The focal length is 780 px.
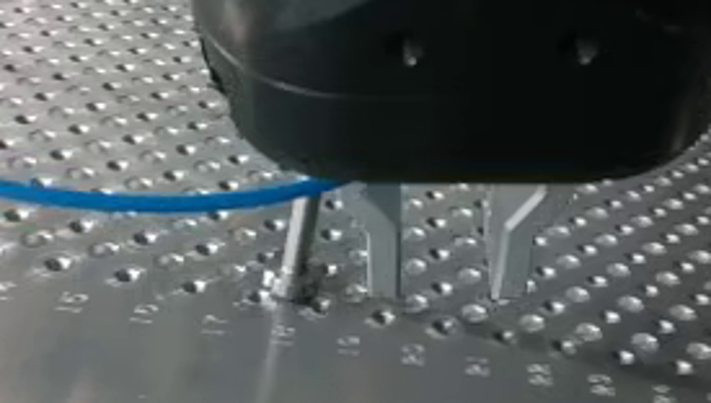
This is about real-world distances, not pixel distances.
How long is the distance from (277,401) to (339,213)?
0.10 metres

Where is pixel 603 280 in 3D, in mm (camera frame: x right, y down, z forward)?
(92, 29, 289)

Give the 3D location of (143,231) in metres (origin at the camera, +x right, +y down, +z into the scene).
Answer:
(-0.070, 0.010, 0.263)

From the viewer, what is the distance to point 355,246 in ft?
0.91

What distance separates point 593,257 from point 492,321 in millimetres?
66

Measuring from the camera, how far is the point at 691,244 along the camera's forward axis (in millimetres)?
322

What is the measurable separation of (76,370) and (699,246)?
0.25 meters

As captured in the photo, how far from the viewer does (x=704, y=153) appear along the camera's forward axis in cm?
40.3

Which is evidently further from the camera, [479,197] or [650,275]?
[479,197]

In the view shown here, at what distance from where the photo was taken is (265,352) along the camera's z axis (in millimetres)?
225

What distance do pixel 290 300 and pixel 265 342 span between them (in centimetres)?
2.1

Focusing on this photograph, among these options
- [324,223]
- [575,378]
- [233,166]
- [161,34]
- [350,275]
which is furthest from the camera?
[161,34]

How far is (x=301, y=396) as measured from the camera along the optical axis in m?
0.21

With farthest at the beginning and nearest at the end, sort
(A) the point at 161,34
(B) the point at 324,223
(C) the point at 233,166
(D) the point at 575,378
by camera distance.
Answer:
(A) the point at 161,34 → (C) the point at 233,166 → (B) the point at 324,223 → (D) the point at 575,378

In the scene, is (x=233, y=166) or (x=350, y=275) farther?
(x=233, y=166)

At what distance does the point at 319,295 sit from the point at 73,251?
0.08 meters

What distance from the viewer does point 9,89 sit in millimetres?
323

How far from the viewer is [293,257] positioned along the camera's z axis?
244 mm

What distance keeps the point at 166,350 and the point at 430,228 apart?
11.5cm

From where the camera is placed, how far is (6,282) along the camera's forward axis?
0.23 m

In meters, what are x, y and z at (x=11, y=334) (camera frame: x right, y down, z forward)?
(-0.092, 0.036, 0.214)

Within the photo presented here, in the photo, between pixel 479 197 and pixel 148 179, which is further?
pixel 479 197

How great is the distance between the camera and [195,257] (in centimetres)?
25.5
